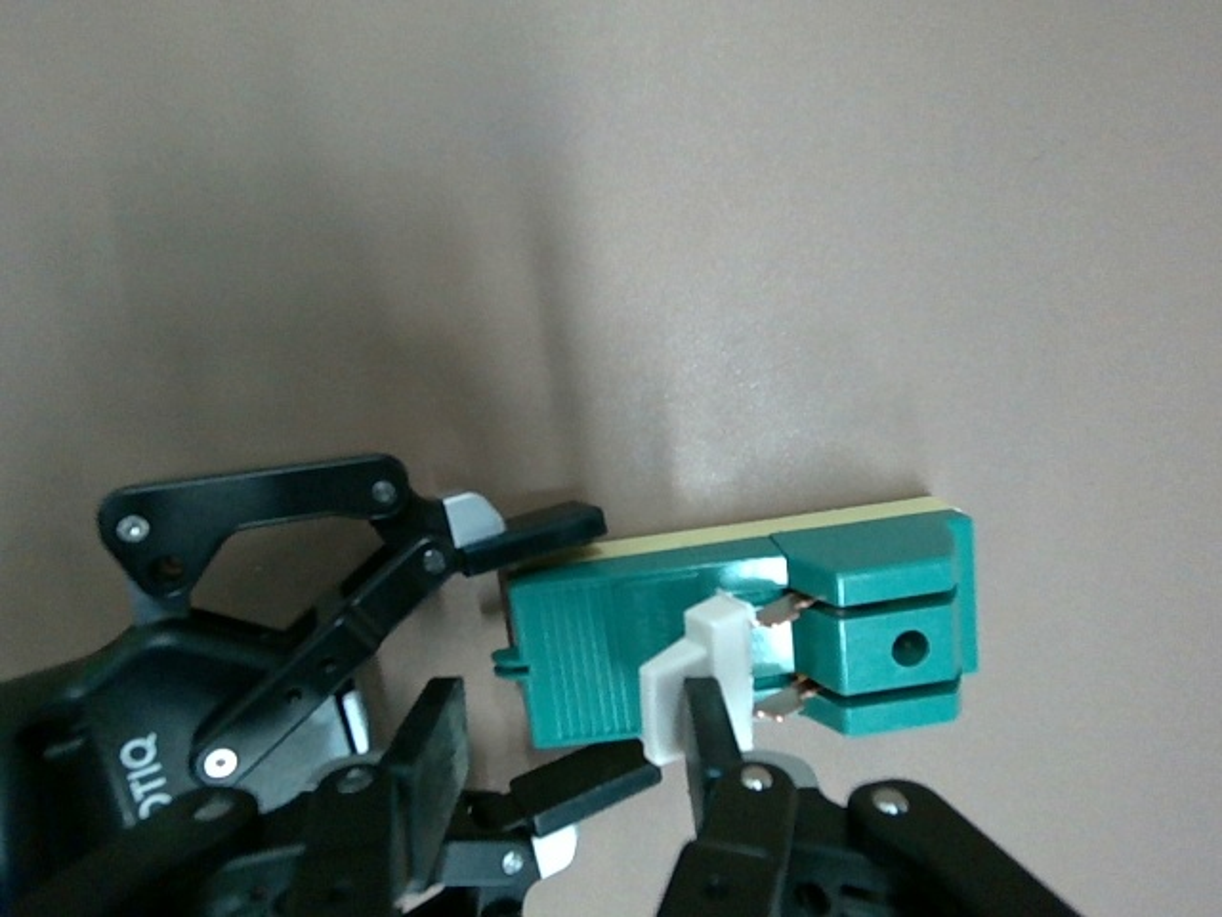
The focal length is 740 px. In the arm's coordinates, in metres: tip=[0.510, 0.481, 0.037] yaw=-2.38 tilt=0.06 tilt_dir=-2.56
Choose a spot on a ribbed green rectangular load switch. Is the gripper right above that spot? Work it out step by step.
Ribbed green rectangular load switch: at (884, 639)
Where the gripper would land: (566, 688)
Offset right in the picture ≈ 0.073 m
Offset up in the picture ≈ 0.017 m
Picture right, in the arm's axes = (cos(yaw), sin(yaw)) = (cos(-2.38), sin(-2.38)) = (-0.724, -0.690)
Picture up, in the arm's axes = (-sin(yaw), cos(yaw)) = (0.690, -0.724)
Move = offset right * picture right + offset up * picture up = 0.073 * (-0.724, -0.690) + 0.017 * (0.690, -0.724) = (-0.041, -0.063) m
New position = tip + move = (0.510, 0.481) + (-0.041, -0.063) = (0.469, 0.418) m
Length of the move = sqrt((-0.041)^2 + (-0.063)^2) = 0.075 m
Lined up (within 0.02 m)? 0.075 >= 0.02, so no
